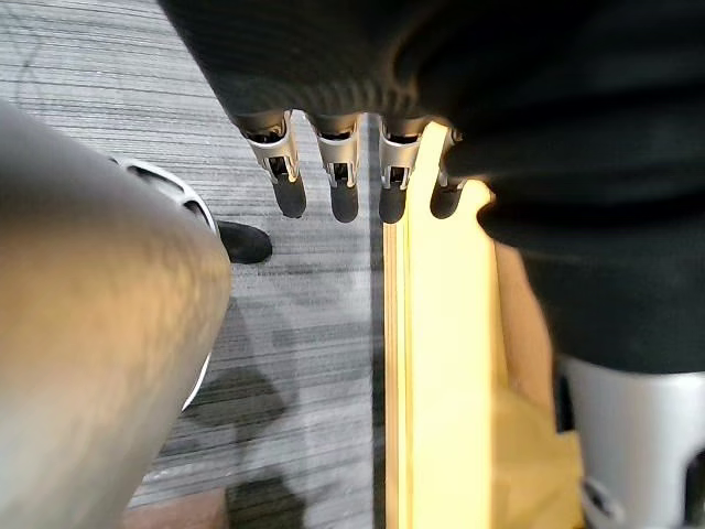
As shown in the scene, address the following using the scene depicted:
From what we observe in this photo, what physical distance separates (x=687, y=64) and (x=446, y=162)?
1.72 inches

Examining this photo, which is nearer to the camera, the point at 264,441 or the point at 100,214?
the point at 100,214

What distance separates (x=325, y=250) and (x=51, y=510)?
507 millimetres

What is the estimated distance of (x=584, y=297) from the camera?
65mm

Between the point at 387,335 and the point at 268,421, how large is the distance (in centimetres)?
25.1

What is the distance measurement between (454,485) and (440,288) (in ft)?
0.890

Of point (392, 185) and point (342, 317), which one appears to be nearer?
point (392, 185)

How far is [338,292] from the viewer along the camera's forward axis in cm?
58.6

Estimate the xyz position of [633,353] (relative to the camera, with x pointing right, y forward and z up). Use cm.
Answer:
(5.1, 6.3, -1.5)

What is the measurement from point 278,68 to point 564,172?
5.9 centimetres

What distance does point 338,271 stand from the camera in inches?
23.06

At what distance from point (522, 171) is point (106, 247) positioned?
0.387 ft

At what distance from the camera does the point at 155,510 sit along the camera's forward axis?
0.479m

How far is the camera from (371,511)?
612 mm

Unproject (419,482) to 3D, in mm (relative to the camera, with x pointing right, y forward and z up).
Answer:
(74, 441, -274)

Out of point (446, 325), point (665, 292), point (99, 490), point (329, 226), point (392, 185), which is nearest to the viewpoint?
point (665, 292)

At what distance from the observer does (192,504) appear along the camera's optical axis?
50.0cm

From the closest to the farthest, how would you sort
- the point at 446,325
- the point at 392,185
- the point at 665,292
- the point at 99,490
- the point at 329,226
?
the point at 665,292
the point at 99,490
the point at 392,185
the point at 446,325
the point at 329,226

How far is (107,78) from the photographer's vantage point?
1.514 ft

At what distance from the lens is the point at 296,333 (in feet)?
1.833

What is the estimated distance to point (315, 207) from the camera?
1.869 feet

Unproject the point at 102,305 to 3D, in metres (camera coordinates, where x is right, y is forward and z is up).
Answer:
(-0.075, 0.096, -0.009)

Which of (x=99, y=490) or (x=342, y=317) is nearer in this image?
(x=99, y=490)
